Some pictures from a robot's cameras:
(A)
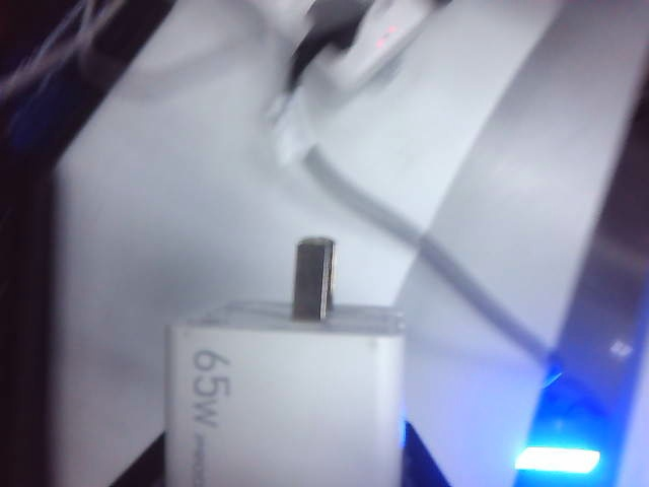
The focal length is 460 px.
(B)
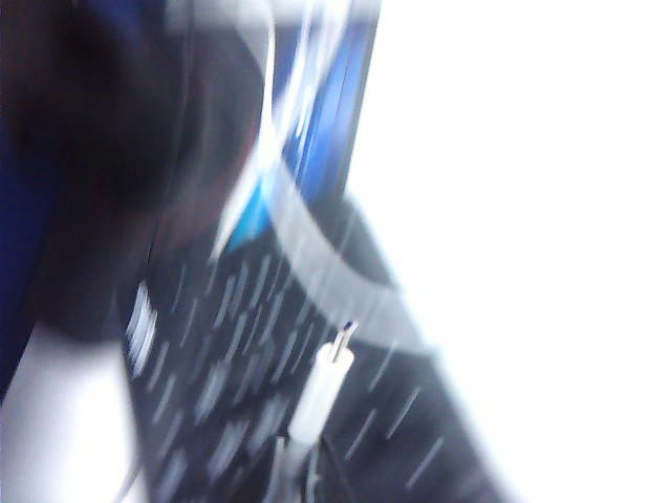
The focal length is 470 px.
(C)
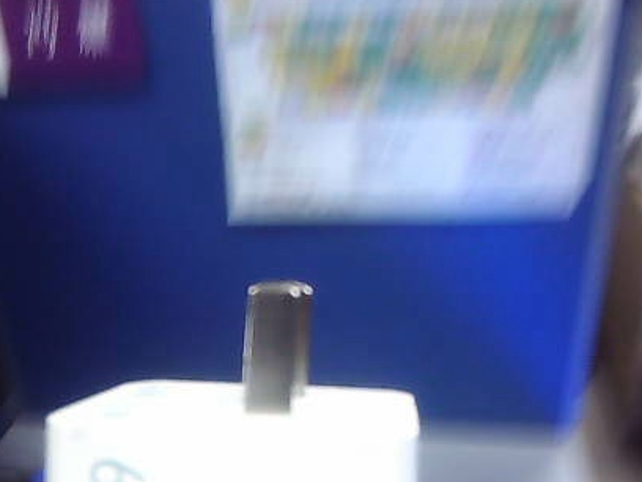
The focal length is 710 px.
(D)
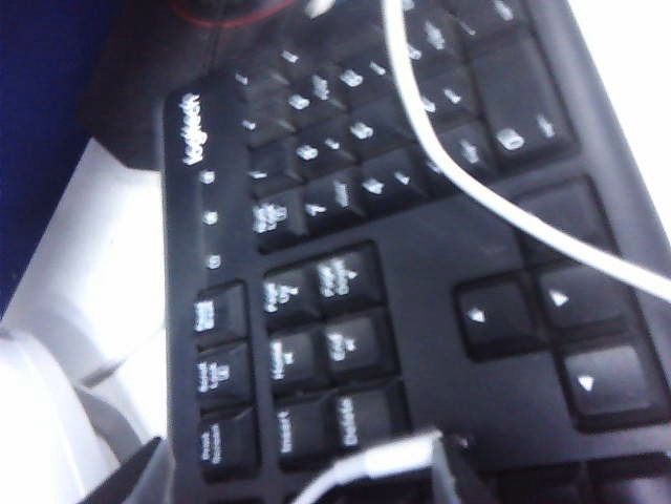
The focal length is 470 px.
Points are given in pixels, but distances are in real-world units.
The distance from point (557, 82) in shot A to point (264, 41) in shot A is two hundred fifty-six millimetres.
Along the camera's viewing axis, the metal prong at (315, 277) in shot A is one hundred five millimetres out.
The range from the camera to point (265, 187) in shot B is two hundred sixty-five millimetres.
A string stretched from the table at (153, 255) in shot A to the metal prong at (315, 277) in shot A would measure two hundred eleven millimetres.
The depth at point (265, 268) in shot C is six hundred fifty-eight millimetres.
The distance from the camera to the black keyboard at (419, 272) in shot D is one hundred twenty-nine millimetres.
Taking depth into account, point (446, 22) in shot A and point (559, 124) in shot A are one hundred thirty-two millimetres apart.
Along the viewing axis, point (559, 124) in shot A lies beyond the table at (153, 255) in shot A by one hundred nine millimetres.
